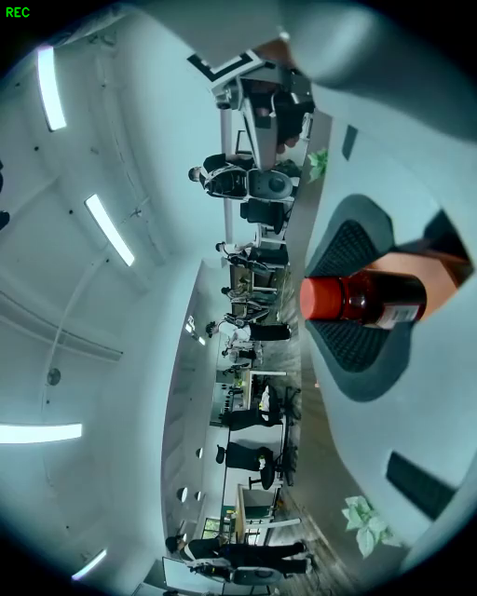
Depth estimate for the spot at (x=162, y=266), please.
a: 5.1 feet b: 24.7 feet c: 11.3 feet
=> c
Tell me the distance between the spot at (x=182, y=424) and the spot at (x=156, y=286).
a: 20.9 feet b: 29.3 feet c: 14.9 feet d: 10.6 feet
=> c
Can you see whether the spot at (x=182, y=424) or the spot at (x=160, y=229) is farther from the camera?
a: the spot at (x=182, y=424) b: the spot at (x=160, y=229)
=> a
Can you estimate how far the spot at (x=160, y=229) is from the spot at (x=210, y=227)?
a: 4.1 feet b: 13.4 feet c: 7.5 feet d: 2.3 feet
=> a
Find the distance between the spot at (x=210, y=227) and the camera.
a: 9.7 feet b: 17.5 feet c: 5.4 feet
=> a
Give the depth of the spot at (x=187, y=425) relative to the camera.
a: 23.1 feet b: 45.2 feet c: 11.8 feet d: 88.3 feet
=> c
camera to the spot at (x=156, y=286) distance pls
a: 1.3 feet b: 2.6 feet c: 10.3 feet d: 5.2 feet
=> c
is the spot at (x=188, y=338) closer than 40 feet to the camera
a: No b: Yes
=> b
